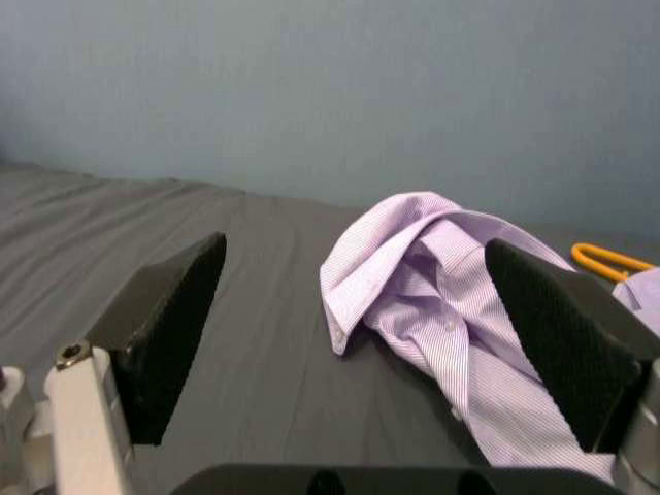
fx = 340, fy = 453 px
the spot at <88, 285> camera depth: 43.5cm
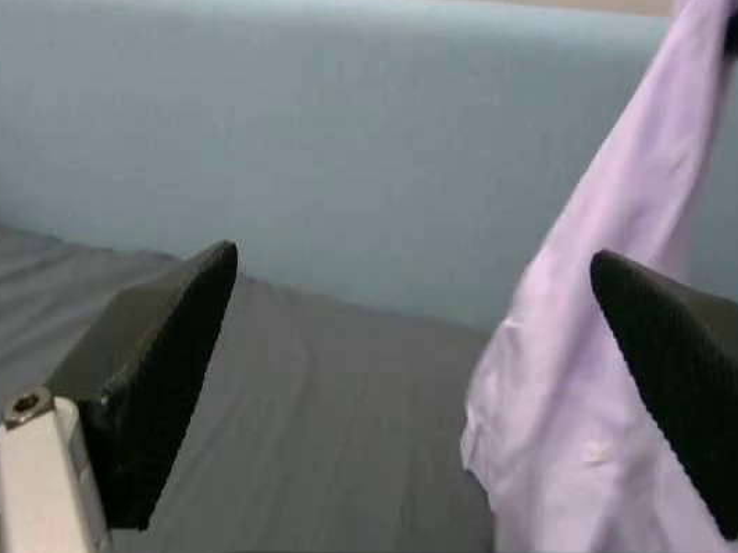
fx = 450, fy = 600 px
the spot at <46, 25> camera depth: 78.3cm
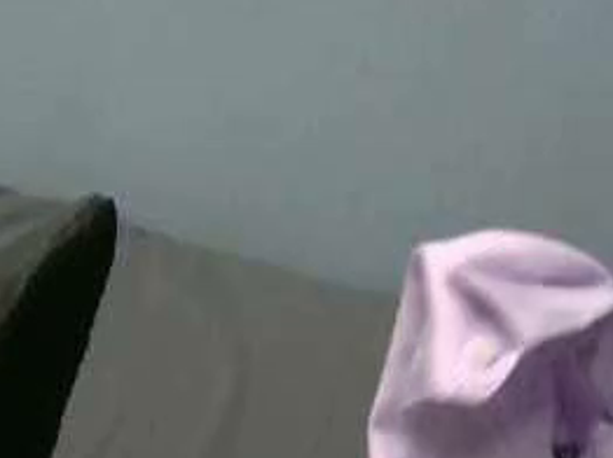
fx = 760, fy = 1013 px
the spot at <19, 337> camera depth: 9.8cm
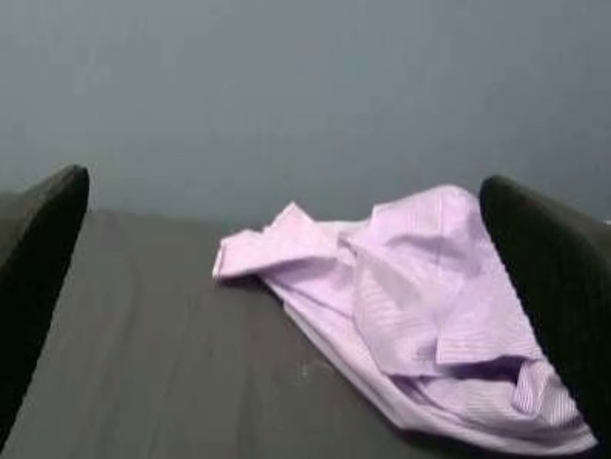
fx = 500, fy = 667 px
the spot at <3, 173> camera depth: 76.5cm
